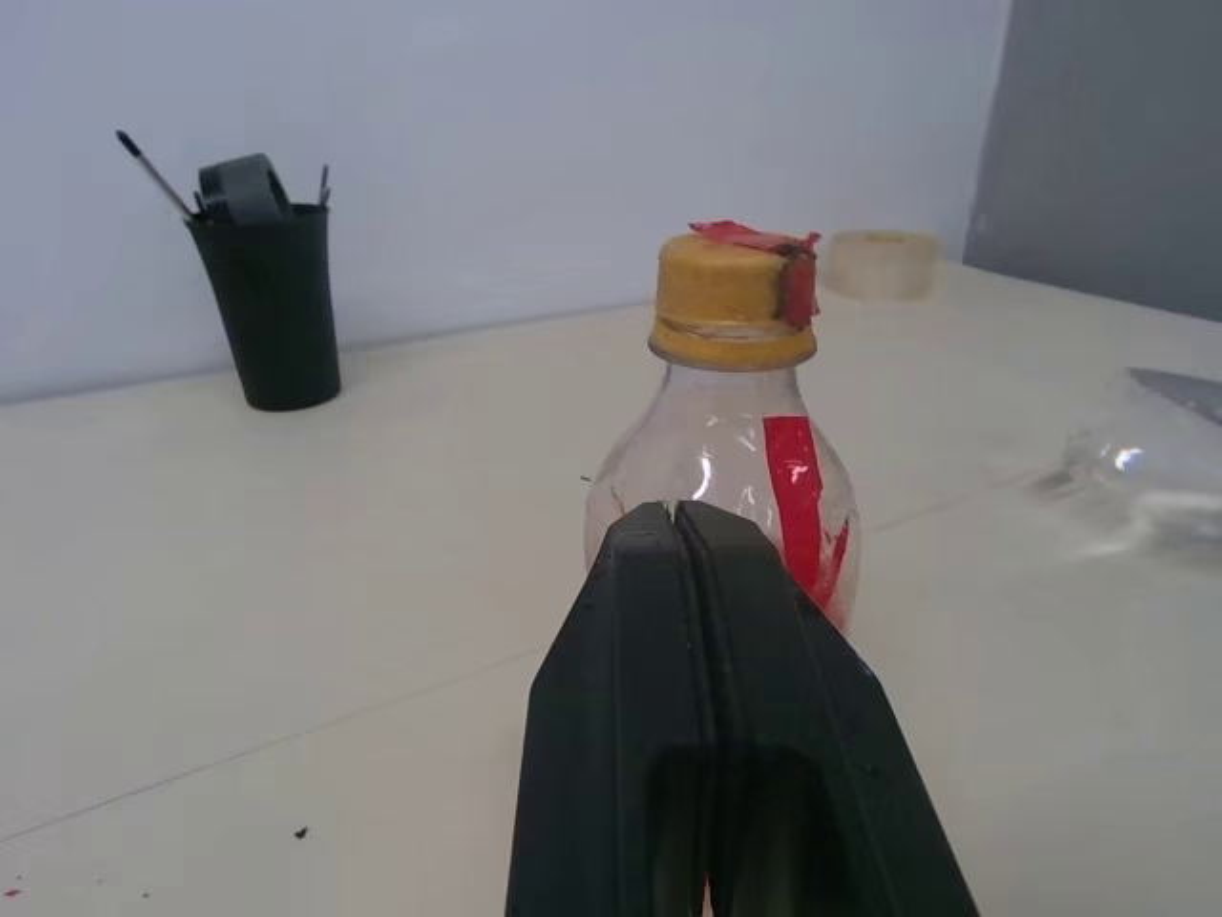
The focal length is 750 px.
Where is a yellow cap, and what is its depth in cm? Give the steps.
Pixel: (718, 319)
Opposite edges: (729, 369), (743, 247)
Apparent size = √((743 − 729)² + (369 − 247)²) = 123 px
Actual size ≈ 2.0 cm
Distance from the camera = focal length × actual size ÷ apparent size = 750 × 2.0 ÷ 123 = 12.2 cm
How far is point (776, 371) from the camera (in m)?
0.127
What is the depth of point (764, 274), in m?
0.119
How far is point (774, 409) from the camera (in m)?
0.128
